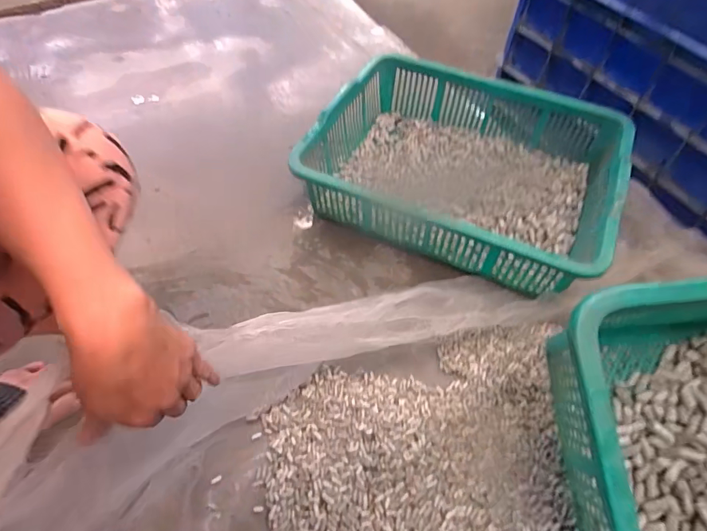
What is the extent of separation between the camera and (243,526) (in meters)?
0.479

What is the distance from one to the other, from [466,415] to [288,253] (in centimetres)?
36.2

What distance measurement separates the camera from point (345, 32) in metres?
1.125

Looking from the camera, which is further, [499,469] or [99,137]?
[499,469]

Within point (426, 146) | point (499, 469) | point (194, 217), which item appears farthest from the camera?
point (426, 146)

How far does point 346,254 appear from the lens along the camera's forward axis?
69.8cm

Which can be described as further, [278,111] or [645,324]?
[278,111]

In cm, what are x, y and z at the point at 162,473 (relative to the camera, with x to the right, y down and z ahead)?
(-22.0, 24.0, 49.2)

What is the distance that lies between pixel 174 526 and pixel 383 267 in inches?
17.21

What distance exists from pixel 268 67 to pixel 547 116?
2.143ft

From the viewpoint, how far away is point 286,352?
1.424ft

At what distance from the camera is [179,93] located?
3.116ft

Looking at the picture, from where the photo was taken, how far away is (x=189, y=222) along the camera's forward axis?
2.433 ft

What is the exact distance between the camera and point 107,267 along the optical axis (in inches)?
10.62

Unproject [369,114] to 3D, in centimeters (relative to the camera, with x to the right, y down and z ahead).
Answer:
(3.3, -30.4, 86.0)

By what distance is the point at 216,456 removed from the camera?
20.16 inches

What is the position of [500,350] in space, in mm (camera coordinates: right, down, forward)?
(206, 118, 599)

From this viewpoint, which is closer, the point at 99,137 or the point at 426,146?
the point at 99,137

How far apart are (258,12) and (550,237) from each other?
1.007 metres

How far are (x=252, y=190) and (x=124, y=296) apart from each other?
0.545 m

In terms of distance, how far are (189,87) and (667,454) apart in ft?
3.389

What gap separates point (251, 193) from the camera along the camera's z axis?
30.87 inches

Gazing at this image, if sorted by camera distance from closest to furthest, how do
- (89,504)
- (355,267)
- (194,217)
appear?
(89,504), (355,267), (194,217)
